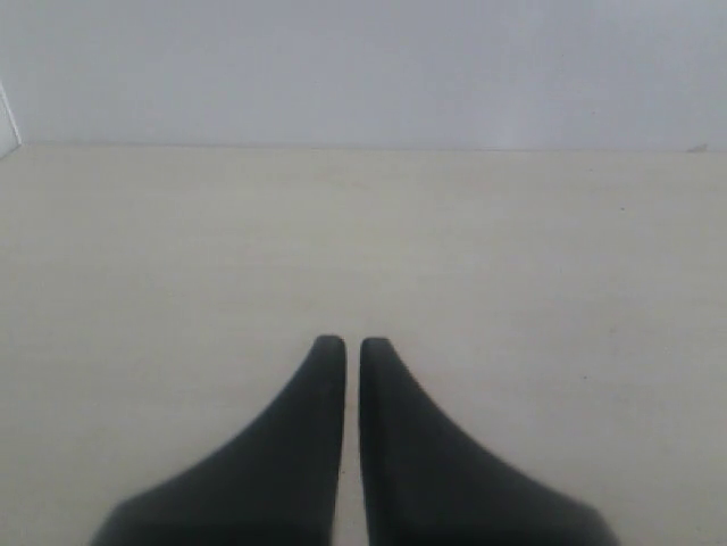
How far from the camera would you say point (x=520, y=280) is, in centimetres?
44.8 centimetres.
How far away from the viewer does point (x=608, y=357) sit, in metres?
0.377 metres.
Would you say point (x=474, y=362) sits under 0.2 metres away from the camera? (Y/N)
N.
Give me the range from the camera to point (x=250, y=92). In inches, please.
24.1 inches.
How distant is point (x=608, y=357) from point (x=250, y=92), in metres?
0.443 metres.
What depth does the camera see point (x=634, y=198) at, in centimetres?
56.1 centimetres.
